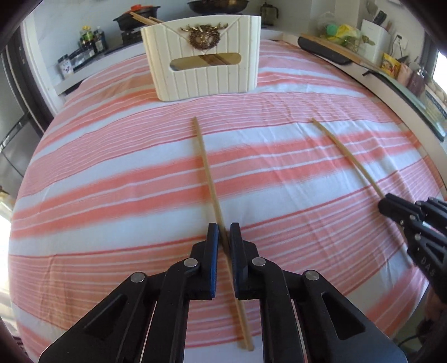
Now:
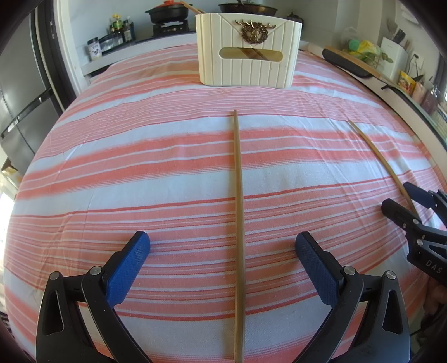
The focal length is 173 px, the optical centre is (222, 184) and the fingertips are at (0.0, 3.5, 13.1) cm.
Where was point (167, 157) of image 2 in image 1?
[120, 199]
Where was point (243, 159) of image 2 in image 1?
[191, 195]
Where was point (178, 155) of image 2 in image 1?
[129, 196]
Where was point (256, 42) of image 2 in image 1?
[208, 47]
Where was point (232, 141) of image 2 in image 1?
[181, 173]
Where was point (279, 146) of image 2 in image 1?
[229, 174]
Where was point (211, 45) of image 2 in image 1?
[160, 59]
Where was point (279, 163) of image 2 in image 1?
[228, 196]
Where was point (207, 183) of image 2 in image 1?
[155, 225]
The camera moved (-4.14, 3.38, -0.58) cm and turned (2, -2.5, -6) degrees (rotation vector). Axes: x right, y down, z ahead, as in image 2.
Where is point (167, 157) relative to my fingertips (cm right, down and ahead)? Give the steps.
In image 1: (120, 199)
Lens distortion: too large to triangulate
Depth ≈ 15.3 cm
Right of the camera ≈ -5.0 cm
Down from the camera ≈ -2.5 cm
Offset = (right, down, depth) - fingertips = (-5.0, -2.5, 15.3) - (0.0, 3.5, 13.1) = (-5.0, -6.0, 2.2) cm
Is that point where the fingertips would close? no
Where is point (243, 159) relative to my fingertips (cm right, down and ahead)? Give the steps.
In image 1: (191, 195)
Lens distortion: small
Without the rotation = (191, 195) rotated by (-2, 2.5, 6) degrees = (197, 198)
Disparity in x = 197 - 243 = -46 px
Pixels from centre = 197 - 222 = -25 px
Depth = (focal length · move right - pixels from centre · move ahead) / disparity = (173 · (-4.14) - (-25) · (-0.58)) / (-46) = (-716.22 - 14.5) / (-46) = -730.72 / (-46) = 15.9 cm
Right of the camera = (x - centre x) · depth / focal length = (243 - 222) · 15.9 / 173 = 1.9 cm
Down from the camera = (y - centre y) · depth / focal length = (159 - 184) · 15.9 / 173 = -2.3 cm
Offset = (right, down, depth) - fingertips = (1.9, -2.3, 15.9) - (0.0, 3.5, 13.1) = (1.9, -5.8, 2.8) cm
Is that point where the fingertips would close? no
